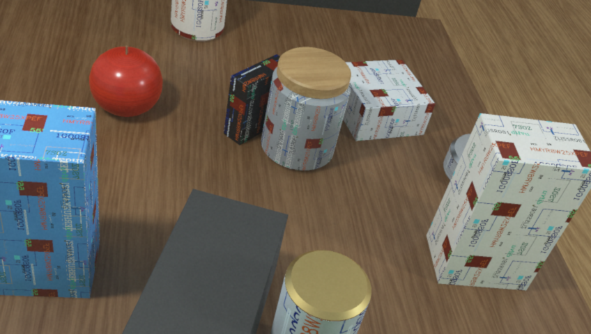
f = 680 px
So is the jar at (305,108) further from the camera than 890 mm, would you say? no
Need depth of pixel (63,294) from the camera. I need it in mm. No need to be exact. It's roughly 595 mm from the lens.
Along the viewing direction, how far away is the box at (386,101), in mm? No need to be exact. The camera is 820 mm from the box at (386,101).
For my depth test, please say which of pixel (33,297) and pixel (559,241) is the farther object. I'd go with pixel (559,241).
